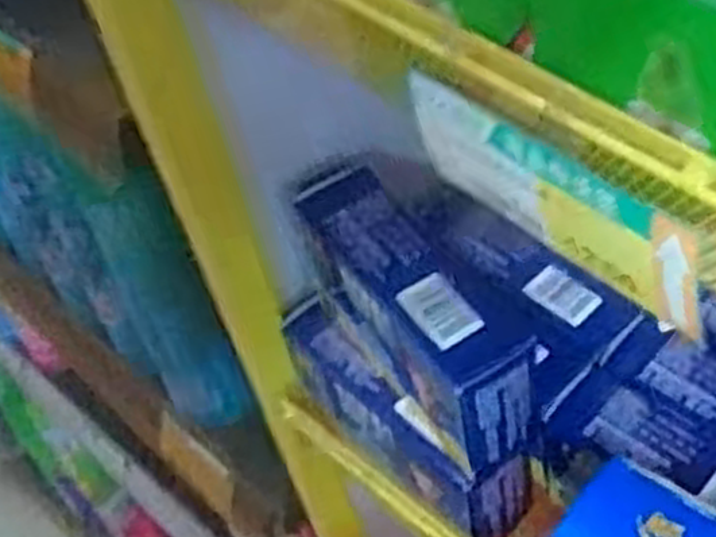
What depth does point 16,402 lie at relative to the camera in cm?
146.4

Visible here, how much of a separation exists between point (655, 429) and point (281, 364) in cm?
18.5

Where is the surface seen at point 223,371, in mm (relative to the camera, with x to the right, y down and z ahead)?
(-90, 71, 787)

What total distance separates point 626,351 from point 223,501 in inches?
16.00

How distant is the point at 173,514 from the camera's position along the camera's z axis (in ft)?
3.895

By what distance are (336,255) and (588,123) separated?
0.903ft

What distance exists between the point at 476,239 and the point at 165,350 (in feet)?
1.042

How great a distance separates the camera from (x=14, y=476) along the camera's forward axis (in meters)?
1.779

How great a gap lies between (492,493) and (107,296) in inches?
15.45

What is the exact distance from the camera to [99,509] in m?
1.583

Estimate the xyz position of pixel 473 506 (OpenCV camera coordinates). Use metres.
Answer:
(0.054, 0.108, 0.496)

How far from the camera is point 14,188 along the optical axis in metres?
0.816

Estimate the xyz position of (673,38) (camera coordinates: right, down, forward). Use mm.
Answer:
(57, -42, 187)

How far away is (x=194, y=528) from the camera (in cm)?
117.2

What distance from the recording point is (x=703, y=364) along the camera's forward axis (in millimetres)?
486

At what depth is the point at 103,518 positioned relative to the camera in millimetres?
1605

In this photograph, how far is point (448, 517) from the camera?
50.1 cm

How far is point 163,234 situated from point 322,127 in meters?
0.182
